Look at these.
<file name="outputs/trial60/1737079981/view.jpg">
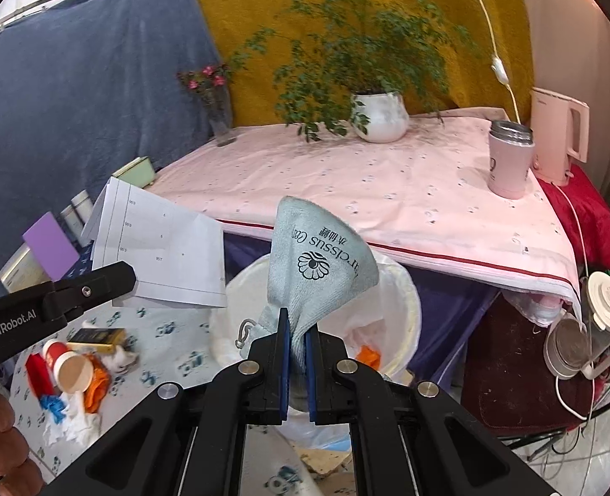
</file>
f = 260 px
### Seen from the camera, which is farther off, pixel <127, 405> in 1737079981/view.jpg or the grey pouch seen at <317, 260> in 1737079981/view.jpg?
Pixel <127, 405> in 1737079981/view.jpg

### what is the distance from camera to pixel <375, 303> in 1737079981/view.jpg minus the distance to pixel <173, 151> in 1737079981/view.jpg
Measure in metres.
-0.729 m

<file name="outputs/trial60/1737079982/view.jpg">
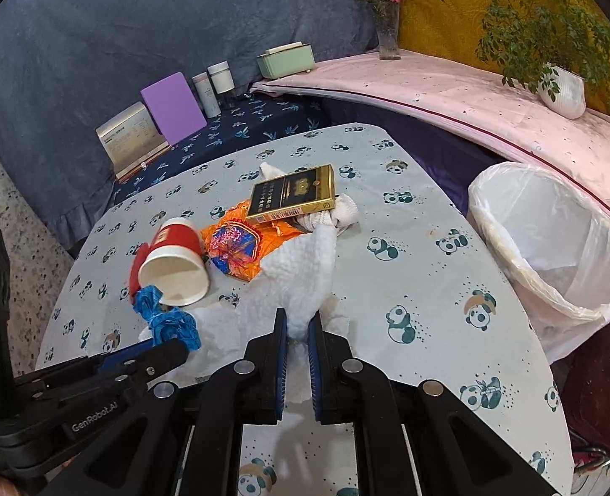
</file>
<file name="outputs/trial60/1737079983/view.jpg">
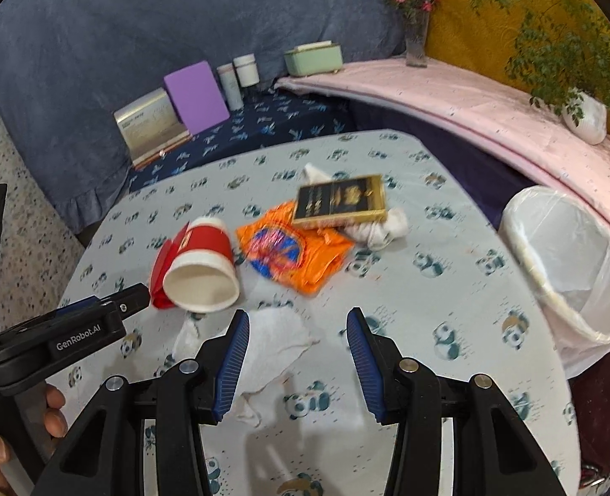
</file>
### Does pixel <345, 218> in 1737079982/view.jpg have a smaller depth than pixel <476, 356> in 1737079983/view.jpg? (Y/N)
N

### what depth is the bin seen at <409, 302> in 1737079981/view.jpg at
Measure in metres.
0.270 m

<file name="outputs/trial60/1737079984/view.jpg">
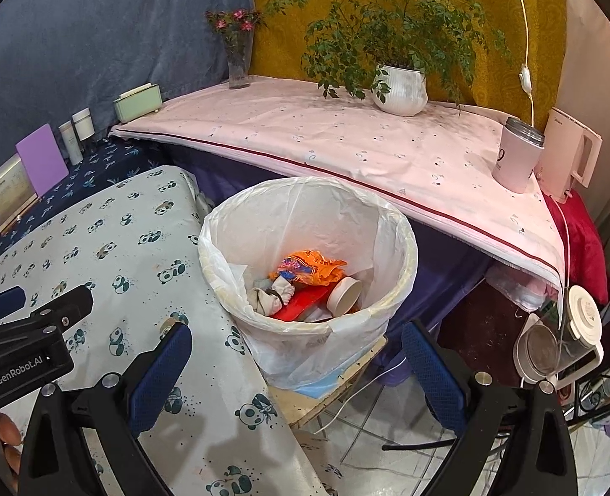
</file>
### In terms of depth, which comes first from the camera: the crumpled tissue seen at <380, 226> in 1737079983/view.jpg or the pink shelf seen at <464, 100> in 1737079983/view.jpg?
The crumpled tissue

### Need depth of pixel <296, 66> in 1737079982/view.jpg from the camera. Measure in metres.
0.783 m

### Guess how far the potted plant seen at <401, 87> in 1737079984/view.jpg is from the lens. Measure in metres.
0.542 m

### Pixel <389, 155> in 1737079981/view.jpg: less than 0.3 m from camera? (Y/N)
N

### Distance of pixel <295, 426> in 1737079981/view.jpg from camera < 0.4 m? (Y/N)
Y

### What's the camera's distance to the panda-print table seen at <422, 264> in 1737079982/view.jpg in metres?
0.222 m

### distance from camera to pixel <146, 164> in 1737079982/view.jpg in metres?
0.698 m

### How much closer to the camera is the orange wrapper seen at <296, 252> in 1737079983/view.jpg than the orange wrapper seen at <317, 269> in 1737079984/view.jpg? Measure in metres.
0.141 m

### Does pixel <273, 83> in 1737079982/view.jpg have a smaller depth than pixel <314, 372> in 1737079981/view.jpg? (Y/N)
N

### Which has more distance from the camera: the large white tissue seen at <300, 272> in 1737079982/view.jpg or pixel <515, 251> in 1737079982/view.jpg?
Pixel <515, 251> in 1737079982/view.jpg

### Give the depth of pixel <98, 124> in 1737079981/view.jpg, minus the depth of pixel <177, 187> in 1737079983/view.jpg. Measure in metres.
0.286 m

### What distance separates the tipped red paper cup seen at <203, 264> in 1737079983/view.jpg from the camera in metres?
0.208 m

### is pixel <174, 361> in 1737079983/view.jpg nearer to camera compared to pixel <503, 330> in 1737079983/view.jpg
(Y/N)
N

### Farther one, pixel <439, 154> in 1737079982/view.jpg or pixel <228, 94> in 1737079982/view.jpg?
Pixel <228, 94> in 1737079982/view.jpg

